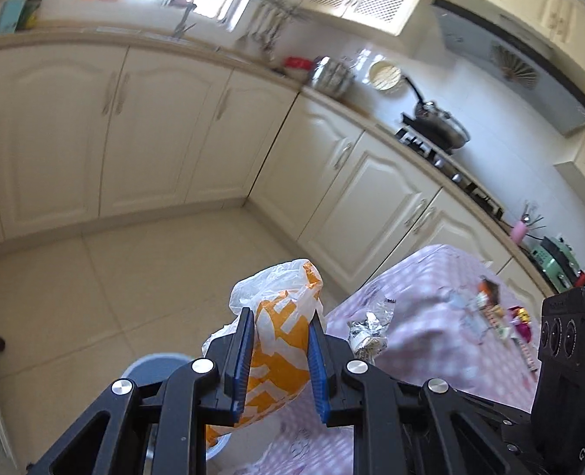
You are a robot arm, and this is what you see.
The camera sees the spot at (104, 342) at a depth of 628 mm.
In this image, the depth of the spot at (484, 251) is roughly 856 mm.
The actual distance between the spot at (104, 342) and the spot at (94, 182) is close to 558 mm.
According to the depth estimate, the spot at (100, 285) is 759 mm from the camera.
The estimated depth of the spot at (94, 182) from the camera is 758 mm.
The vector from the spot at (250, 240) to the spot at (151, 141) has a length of 717 mm.
